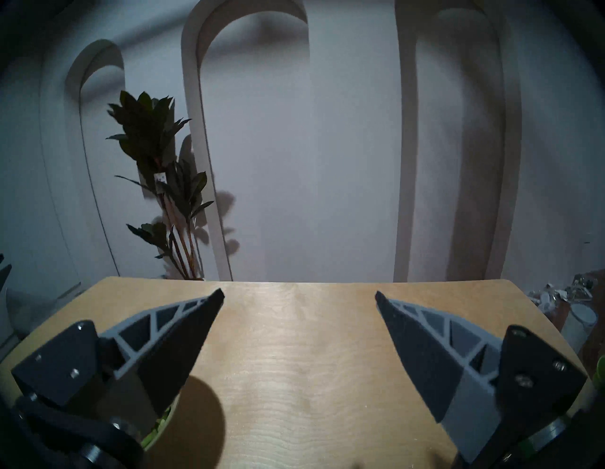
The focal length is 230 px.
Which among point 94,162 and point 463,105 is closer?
point 463,105

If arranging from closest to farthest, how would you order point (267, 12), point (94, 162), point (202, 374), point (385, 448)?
point (385, 448), point (202, 374), point (267, 12), point (94, 162)

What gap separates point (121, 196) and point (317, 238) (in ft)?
6.068

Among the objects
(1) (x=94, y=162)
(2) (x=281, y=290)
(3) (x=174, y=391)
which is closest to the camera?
(3) (x=174, y=391)

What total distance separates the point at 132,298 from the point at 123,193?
1.896 meters

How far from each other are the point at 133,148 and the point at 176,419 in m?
1.506

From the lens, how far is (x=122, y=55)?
1.351 m

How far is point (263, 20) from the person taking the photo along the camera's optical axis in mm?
1365

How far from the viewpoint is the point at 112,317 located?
0.486m

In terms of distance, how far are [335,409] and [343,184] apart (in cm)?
146.3

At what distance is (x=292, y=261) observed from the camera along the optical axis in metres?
2.002

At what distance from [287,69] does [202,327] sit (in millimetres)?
1813

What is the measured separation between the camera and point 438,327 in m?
0.077

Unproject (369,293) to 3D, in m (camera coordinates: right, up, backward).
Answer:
(0.172, -0.148, -0.546)

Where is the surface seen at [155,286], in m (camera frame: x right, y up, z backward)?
(-0.401, -0.150, -0.608)

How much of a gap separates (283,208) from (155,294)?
4.434 ft

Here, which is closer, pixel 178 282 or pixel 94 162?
pixel 178 282

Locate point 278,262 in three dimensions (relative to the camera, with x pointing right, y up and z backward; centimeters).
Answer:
(-17.5, -26.0, -202.5)

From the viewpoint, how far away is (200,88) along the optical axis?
1.598 meters

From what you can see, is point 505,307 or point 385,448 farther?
point 505,307

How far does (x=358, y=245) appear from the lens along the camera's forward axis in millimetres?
1765

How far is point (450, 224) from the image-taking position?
177.2 cm

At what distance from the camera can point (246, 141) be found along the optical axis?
5.588 ft
